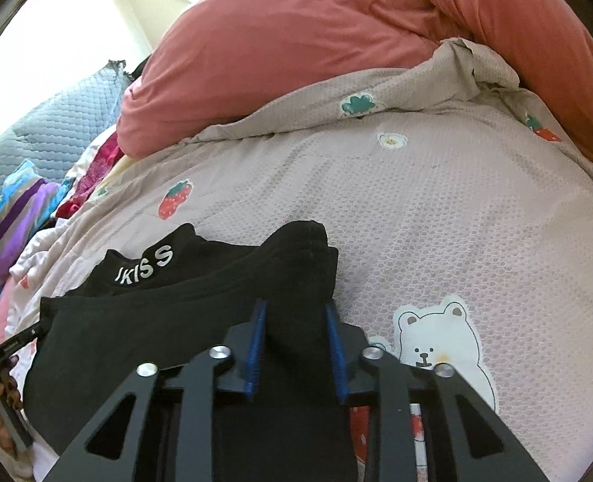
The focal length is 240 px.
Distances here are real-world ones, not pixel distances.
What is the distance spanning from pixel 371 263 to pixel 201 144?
353 mm

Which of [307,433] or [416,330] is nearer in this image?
[307,433]

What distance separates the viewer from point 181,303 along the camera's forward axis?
15.8 centimetres

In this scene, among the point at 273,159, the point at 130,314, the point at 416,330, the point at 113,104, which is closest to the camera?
the point at 416,330

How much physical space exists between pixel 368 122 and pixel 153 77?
14.67 inches

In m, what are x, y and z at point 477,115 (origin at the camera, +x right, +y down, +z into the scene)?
(0.222, -0.155, 0.206)

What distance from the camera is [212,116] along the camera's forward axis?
1.089 feet

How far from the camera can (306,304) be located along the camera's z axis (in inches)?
4.74

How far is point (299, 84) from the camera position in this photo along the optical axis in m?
0.270

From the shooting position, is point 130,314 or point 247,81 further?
point 247,81

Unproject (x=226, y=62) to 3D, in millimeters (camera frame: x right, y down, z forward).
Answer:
(-96, -247, 260)

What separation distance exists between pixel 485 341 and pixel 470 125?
0.240 meters

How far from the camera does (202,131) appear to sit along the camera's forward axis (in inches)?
14.06

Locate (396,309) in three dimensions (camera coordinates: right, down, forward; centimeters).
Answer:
(5.6, 3.8, 12.3)

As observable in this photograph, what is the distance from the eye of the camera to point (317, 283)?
0.126m

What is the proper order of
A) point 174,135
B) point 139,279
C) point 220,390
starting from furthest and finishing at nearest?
point 174,135
point 139,279
point 220,390

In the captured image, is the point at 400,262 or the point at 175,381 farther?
the point at 400,262

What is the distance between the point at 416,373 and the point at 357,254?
9.4 cm

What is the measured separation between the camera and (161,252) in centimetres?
20.7

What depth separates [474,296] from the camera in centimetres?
10.8

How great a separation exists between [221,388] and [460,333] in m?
0.116

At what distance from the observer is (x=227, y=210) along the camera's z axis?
0.767 feet

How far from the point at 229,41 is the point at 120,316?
1.158ft
